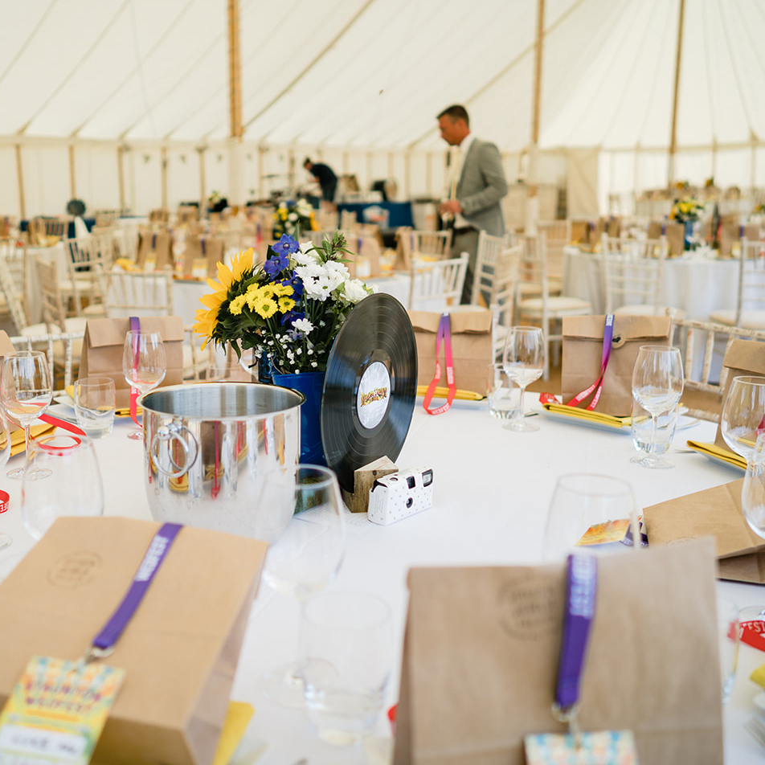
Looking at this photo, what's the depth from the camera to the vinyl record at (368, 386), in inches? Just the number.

50.1

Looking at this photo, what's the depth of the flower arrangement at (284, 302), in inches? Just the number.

50.0

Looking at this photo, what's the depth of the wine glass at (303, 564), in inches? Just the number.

36.0

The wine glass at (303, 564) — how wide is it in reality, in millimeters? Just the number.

69

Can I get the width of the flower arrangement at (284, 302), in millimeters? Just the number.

235

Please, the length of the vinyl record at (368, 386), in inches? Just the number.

10.3

